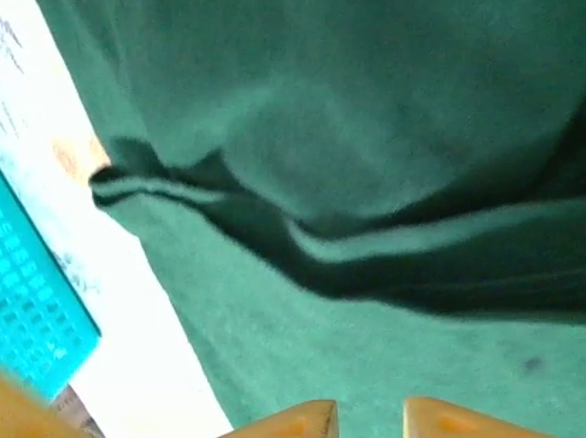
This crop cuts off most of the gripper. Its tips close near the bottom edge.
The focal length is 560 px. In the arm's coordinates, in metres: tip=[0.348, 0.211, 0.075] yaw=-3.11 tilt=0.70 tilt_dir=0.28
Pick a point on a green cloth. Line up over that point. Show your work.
Green cloth: at (460, 138)
Going straight down, the gripper lands at: (495, 283)
Error right in the image ~ -0.014 m
Error up in the image ~ 0.030 m
Image right, in the arm's axes = (cos(yaw), sin(yaw)) = (cos(-3.11), sin(-3.11)) = (-1.000, -0.032)
Image up, in the arm's axes = (-sin(yaw), cos(yaw)) = (0.032, -1.000)
Move = error right * image right + error up * image up = -0.014 * (-1.000, -0.032) + 0.030 * (0.032, -1.000) = (0.015, -0.030) m
Target = tip + move = (0.348, 0.211) + (0.015, -0.030) = (0.363, 0.181) m
Length of the move = sqrt(0.015**2 + (-0.030)**2) = 0.034 m
Lined up before the move (within 0.02 m)? 0.034 >= 0.02, so no
